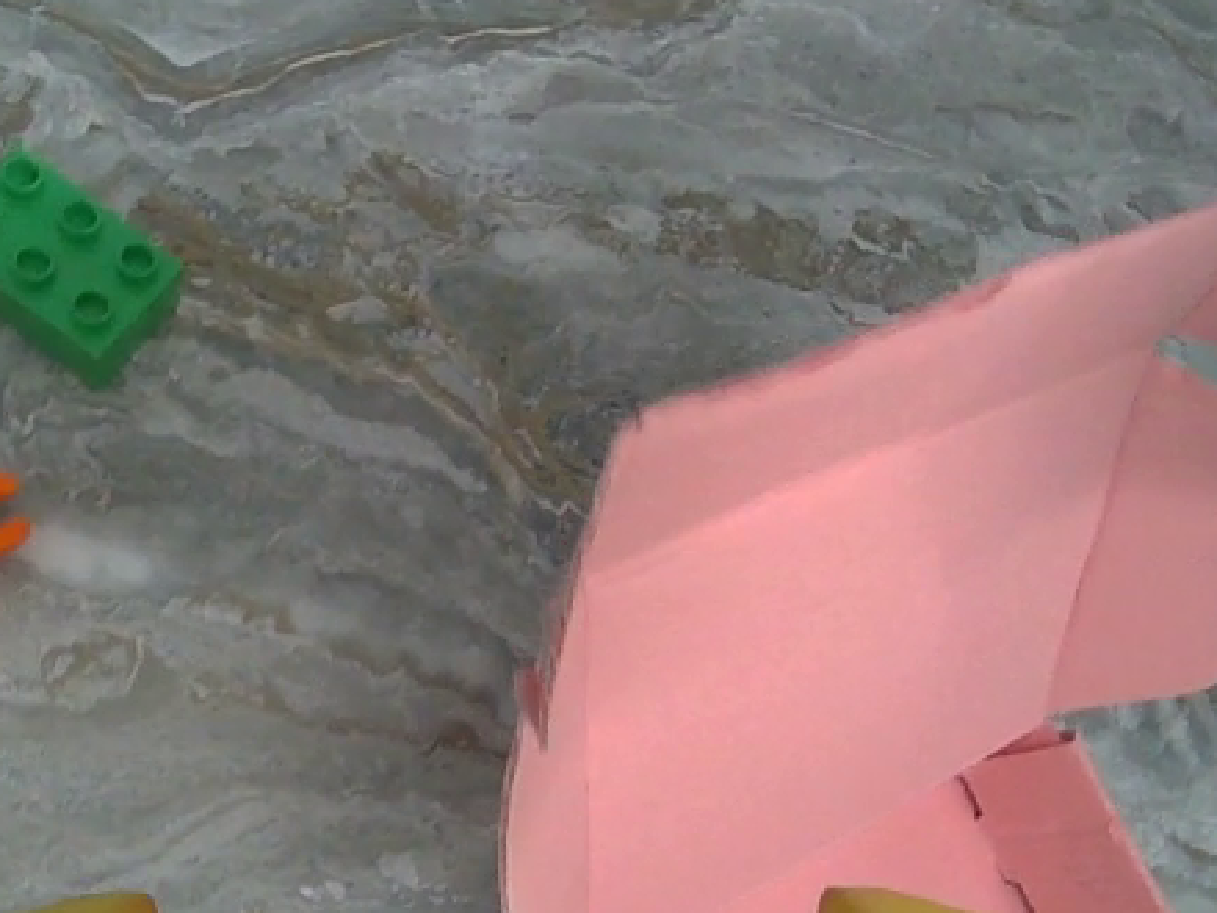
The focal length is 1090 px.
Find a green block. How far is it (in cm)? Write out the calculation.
Position in the image: (23, 242)
Edges: (11, 326), (98, 204)
Apparent span = sqrt((98 - 11)**2 + (326 - 204)**2) = 150 px
Physical span ~ 3.5 cm
Depth = focal length * physical span / apparent span = 1090 * 3.5 / 150 = 25.4 cm
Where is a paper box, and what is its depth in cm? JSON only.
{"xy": [933, 538], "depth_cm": 20.3}
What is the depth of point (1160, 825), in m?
0.325
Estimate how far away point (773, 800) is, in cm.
22.0
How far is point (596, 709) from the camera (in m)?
0.176
